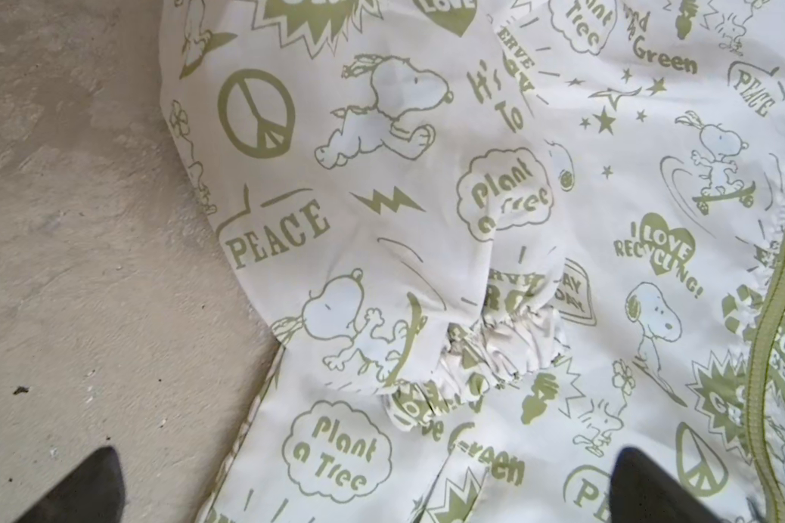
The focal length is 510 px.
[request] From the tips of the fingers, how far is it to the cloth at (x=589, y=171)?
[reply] approximately 233 mm
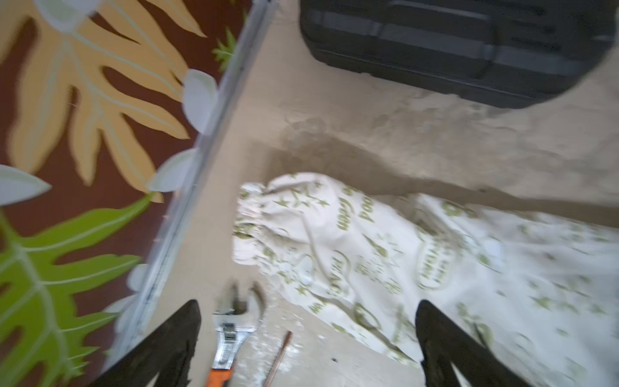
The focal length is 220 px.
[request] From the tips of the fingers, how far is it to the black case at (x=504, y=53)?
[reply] approximately 221 mm
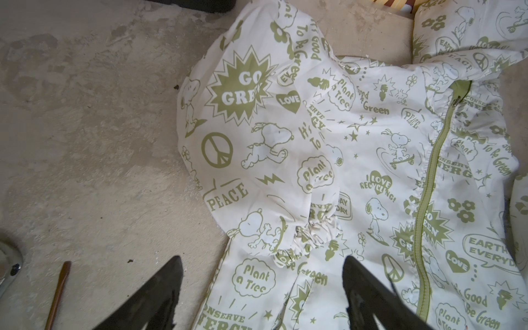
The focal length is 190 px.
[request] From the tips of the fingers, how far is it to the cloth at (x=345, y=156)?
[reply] approximately 213 mm
